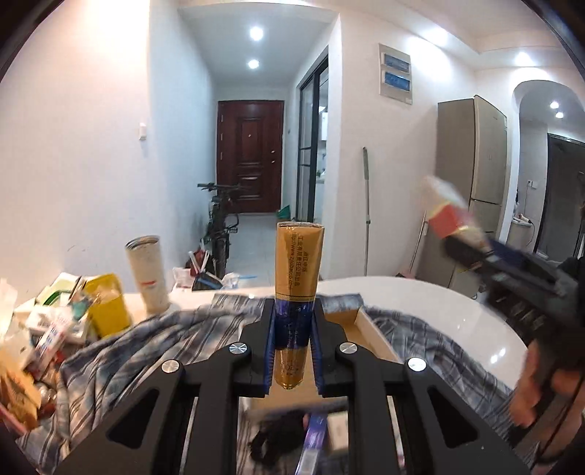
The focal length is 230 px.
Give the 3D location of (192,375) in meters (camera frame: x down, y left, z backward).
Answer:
(0.045, 0.035, -0.064)

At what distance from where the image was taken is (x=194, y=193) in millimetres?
2341

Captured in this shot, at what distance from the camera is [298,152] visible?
3.005 m

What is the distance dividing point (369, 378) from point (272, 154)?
13.854 ft

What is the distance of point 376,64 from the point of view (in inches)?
47.28

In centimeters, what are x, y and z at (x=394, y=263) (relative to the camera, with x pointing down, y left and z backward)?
(14.9, -90.8, -185.2)

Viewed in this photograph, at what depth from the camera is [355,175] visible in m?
1.518

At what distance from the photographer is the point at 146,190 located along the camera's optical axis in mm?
1131

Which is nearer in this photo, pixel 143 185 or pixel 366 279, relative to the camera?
pixel 366 279

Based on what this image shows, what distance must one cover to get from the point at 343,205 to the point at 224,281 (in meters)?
1.051

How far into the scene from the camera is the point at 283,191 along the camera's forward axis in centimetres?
398.1

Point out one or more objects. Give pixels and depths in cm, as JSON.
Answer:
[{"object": "white round table", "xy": [457, 314], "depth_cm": 45.5}, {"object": "open cardboard box", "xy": [369, 336], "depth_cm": 38.0}, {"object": "striped grey cloth", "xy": [146, 344], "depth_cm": 30.2}, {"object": "white tumbler", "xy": [146, 274], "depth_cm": 40.1}]

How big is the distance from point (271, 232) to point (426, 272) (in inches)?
85.78

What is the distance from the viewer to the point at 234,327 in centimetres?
42.3

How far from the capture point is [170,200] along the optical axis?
158.2 centimetres

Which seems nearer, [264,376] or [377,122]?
[264,376]

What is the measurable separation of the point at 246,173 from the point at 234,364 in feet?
13.728
